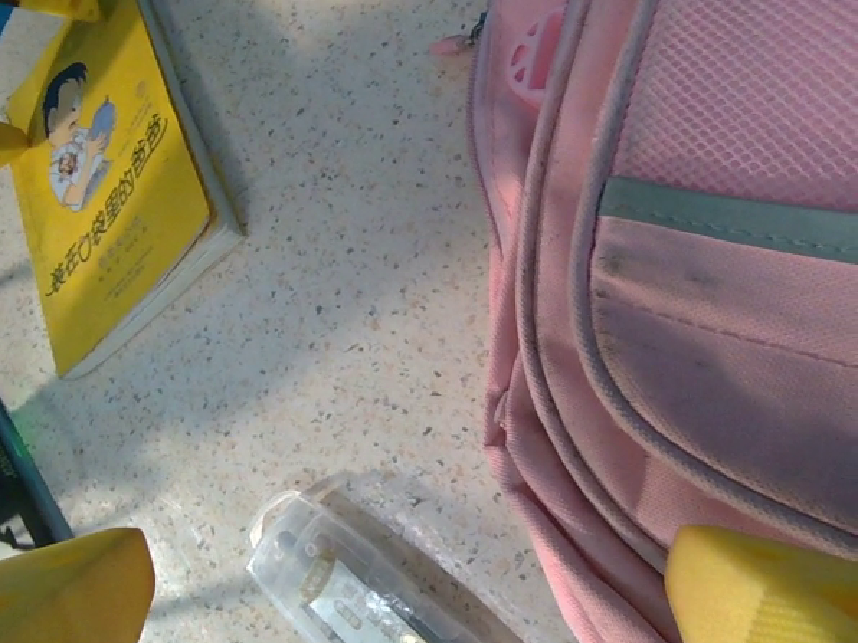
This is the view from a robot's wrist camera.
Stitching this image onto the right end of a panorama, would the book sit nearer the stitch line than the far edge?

yes

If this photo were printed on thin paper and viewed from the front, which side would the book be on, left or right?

left

